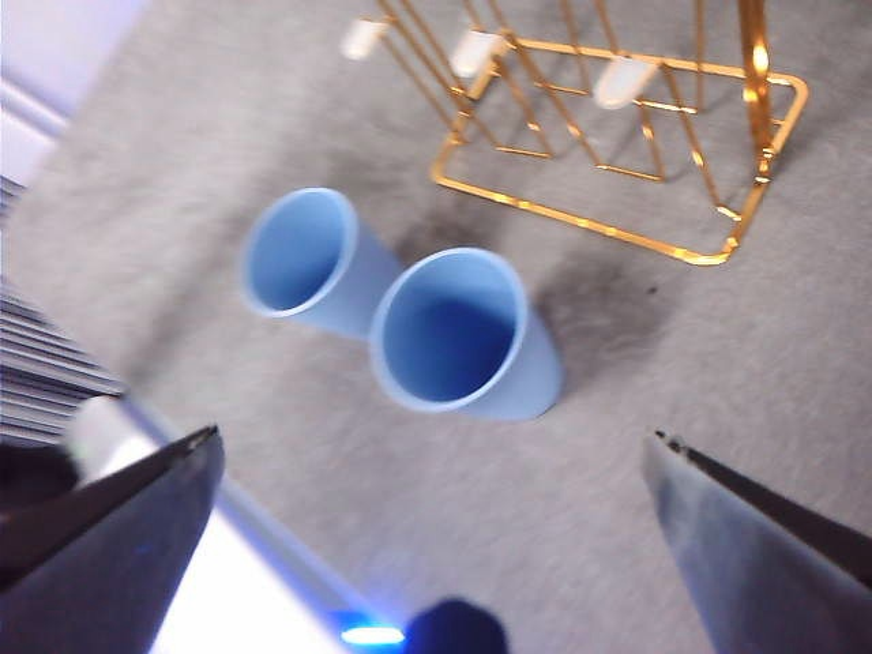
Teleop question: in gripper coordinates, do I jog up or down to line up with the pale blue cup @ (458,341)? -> In the gripper frame, the vertical direction toward the pale blue cup @ (458,341) is down.
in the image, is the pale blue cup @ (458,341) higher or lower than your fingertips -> The pale blue cup @ (458,341) is higher in the image.
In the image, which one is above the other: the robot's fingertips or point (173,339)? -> In the image, point (173,339) is above the robot's fingertips.
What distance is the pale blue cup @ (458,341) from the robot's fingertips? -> Straight-line range from the fingertips to the pale blue cup @ (458,341): 0.245 metres.
